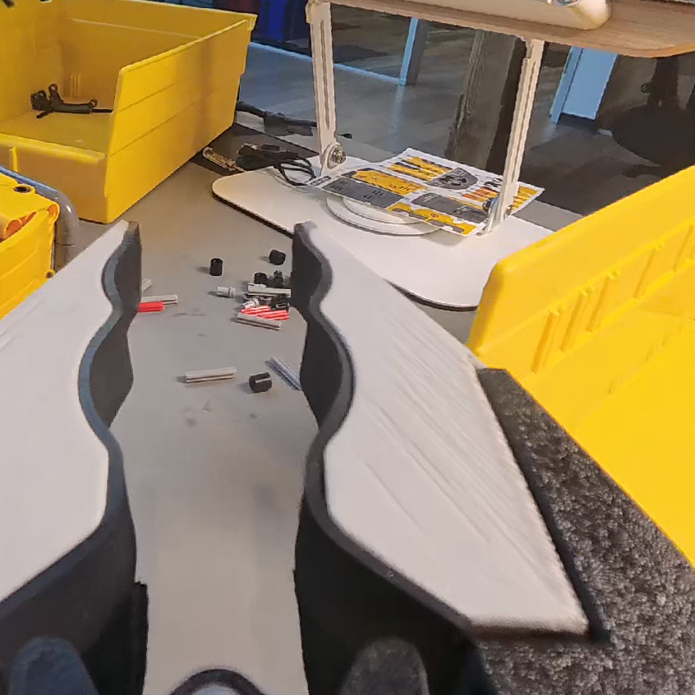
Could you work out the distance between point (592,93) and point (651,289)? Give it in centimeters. Around 372 cm
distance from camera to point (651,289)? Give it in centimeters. Around 33 cm
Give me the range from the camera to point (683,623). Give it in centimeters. Around 7 cm
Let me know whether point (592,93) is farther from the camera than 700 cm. No
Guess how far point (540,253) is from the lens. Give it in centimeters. Around 22 cm
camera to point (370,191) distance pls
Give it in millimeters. Around 494 mm
